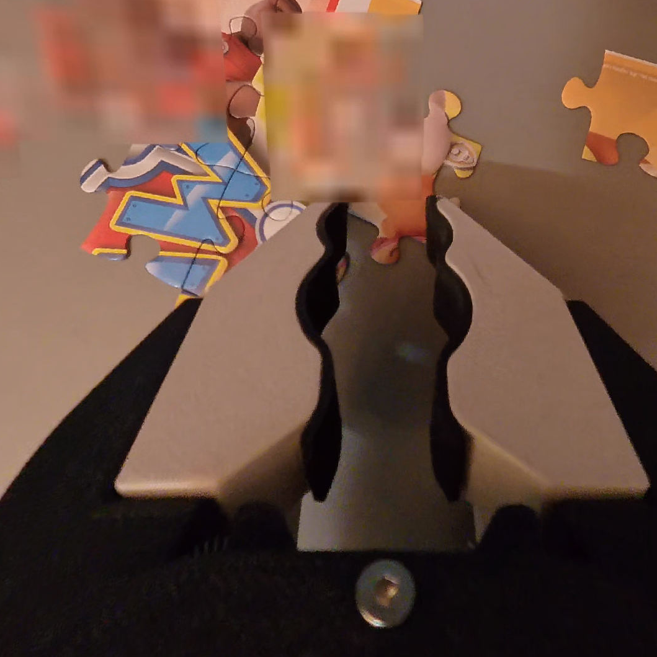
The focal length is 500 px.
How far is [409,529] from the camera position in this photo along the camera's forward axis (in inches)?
5.98

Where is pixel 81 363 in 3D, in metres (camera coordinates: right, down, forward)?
(-0.069, 0.008, 0.157)

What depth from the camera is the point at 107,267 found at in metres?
0.16

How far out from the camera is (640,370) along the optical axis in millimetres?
76

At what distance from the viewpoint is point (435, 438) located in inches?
5.73

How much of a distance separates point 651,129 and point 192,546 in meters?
0.17

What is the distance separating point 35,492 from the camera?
0.07m

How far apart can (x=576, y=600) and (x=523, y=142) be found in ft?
0.45

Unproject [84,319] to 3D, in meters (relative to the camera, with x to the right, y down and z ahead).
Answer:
(-0.069, -0.005, 0.157)

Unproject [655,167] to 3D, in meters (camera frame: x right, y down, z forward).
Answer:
(0.108, -0.053, 0.145)

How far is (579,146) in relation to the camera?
0.483 ft

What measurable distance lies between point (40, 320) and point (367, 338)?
9.4cm

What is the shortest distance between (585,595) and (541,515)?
1.3 cm

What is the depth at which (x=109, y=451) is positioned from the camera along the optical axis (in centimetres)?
7.5

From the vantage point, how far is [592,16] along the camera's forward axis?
5.75 inches

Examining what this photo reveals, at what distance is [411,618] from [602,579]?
20 mm

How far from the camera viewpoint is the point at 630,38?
5.72 inches
